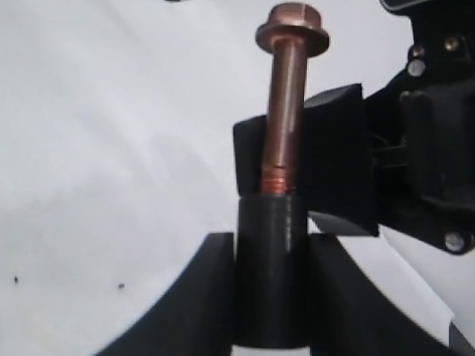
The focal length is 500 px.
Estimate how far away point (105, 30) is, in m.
0.516
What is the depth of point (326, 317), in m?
0.088
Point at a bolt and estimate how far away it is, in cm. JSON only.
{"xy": [286, 104], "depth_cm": 11.5}
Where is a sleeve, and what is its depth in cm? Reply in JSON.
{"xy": [269, 298], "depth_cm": 9.9}
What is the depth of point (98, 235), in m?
0.317
